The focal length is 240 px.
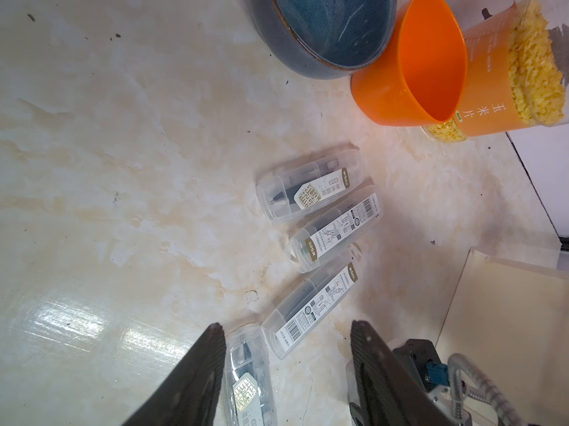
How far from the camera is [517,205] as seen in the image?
52.1cm

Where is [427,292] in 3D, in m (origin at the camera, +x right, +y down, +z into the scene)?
(0.224, 0.116, 0.377)

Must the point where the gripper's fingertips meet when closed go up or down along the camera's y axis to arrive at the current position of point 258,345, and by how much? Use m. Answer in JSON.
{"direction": "down", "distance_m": 0.071}

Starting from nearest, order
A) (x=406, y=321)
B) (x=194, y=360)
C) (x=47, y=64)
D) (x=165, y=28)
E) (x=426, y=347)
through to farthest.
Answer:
(x=194, y=360) < (x=47, y=64) < (x=165, y=28) < (x=426, y=347) < (x=406, y=321)

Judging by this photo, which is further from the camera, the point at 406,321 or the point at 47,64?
the point at 406,321

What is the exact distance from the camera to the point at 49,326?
0.168 meters

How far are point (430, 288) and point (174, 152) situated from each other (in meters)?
0.403

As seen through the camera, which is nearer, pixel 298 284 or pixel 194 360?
pixel 194 360

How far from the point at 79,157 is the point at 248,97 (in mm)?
139

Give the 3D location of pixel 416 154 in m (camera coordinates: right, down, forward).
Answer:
(0.193, -0.080, 0.345)

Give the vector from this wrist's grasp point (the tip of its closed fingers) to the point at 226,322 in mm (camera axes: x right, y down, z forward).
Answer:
(-55, 49, 131)

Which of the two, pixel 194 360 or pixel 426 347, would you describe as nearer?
pixel 194 360

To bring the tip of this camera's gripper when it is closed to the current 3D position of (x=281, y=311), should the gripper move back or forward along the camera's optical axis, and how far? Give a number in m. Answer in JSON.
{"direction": "forward", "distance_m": 0.143}

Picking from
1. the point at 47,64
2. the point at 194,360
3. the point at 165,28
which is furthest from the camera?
the point at 165,28

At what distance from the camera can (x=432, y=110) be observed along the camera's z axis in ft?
0.867

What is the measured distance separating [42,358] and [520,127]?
19.42 inches

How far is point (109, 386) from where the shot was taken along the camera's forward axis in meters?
0.187

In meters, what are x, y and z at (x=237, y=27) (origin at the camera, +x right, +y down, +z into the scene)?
(-0.043, -0.159, 0.212)

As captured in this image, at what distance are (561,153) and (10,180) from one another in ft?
2.830

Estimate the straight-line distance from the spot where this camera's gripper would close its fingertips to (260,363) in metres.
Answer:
0.163

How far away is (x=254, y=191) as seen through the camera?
230mm

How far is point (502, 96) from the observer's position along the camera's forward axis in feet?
0.832

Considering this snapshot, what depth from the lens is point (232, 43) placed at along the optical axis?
21.1cm

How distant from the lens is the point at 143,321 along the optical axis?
19.4cm

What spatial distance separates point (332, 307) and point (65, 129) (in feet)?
0.891

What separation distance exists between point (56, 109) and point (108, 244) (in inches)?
3.65

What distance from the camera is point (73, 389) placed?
17.6 centimetres
